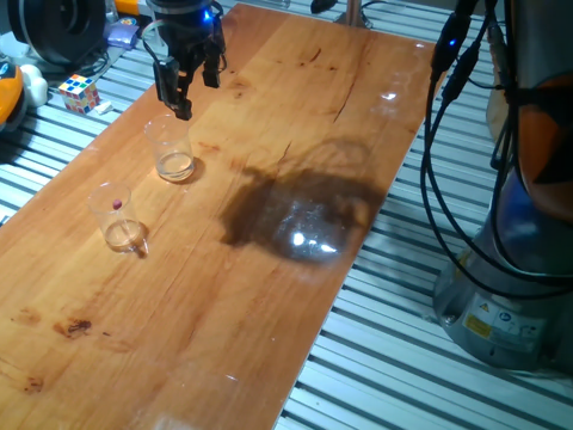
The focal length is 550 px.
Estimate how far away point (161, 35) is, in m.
0.734
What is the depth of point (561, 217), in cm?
51.2
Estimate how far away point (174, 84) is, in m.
0.744
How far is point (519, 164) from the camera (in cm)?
52.2
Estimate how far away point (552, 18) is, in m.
0.455
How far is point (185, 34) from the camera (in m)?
0.715
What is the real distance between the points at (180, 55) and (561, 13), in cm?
46.5
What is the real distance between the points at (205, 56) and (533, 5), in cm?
46.2
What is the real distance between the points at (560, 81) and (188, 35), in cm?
45.0
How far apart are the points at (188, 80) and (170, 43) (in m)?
0.056
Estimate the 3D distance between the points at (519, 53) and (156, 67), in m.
0.446
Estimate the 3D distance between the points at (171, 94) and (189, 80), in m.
0.037
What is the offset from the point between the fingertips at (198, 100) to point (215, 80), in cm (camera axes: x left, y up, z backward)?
-2.4, 3.5, -1.4
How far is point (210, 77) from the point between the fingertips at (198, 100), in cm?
4.5
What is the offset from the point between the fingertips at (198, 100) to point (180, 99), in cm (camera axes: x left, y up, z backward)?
1.6, -1.2, 6.8
